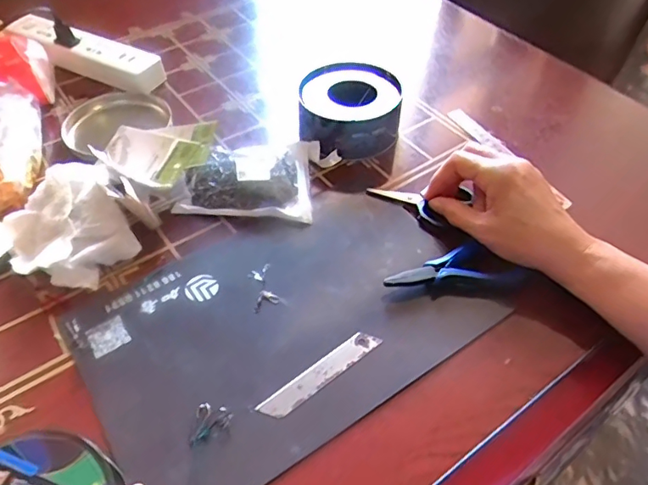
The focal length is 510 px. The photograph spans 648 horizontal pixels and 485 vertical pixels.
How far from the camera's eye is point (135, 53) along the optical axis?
642 millimetres

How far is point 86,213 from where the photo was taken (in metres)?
0.454

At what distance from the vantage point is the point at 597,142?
30.78 inches

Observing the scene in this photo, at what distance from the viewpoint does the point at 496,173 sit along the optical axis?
0.429 meters

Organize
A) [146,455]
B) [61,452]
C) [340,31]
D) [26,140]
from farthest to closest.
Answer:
[340,31] > [26,140] > [146,455] > [61,452]

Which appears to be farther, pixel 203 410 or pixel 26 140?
pixel 26 140

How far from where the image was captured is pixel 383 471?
34.0 centimetres

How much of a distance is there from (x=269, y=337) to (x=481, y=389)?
166 millimetres

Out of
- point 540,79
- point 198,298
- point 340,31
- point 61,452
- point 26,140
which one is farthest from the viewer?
point 340,31

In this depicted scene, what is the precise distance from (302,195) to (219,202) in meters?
0.080

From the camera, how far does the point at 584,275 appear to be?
1.312ft

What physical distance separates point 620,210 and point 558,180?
115mm

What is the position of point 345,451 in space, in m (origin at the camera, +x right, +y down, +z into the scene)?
(0.015, 0.141, 0.347)

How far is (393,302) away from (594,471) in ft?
3.099

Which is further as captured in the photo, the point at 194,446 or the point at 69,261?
the point at 69,261

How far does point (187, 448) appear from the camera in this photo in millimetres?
346

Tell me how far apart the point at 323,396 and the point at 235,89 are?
41.2 cm

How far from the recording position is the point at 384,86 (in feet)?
1.843

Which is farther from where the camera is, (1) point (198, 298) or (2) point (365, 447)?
(1) point (198, 298)

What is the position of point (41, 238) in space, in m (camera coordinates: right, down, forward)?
(-0.246, -0.003, 0.447)

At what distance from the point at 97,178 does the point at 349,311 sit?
0.264 metres

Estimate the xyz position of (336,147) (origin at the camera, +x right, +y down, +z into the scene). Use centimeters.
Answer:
(1.3, -10.1, 54.1)

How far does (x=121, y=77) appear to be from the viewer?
640 mm
